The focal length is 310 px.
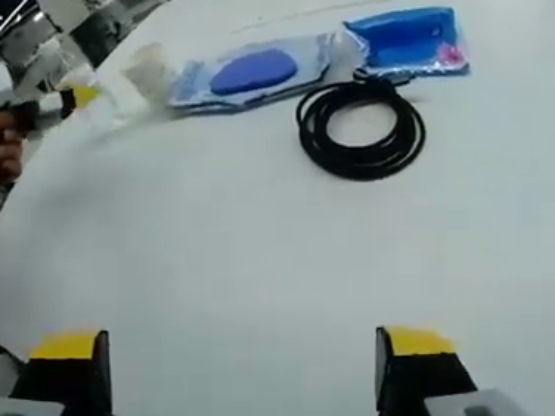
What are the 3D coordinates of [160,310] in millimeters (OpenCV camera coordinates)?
(-89, 80, 220)

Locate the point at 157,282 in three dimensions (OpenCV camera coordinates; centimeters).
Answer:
(-9.7, 6.2, 23.6)

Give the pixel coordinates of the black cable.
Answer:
(360,129)

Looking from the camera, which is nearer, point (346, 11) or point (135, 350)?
point (135, 350)

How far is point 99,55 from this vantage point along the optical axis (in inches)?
116.78

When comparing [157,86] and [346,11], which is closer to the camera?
[157,86]

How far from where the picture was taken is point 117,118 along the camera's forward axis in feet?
1.39

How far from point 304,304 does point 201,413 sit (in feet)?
0.33

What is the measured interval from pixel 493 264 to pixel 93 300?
32.2 cm

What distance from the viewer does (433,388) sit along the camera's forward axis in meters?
0.07

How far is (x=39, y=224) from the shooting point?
1.150 feet

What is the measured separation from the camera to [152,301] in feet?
0.74

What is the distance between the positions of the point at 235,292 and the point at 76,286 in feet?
0.59

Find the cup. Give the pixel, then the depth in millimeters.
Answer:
(149, 77), 345 millimeters

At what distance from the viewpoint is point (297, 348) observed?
0.18 m

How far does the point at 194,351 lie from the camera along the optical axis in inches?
7.58

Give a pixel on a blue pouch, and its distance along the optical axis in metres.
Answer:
(405, 44), 0.290 metres

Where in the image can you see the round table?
[530,236]

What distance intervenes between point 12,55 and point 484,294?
6.04 metres

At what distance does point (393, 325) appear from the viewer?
0.17 metres

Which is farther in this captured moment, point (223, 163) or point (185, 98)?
point (185, 98)
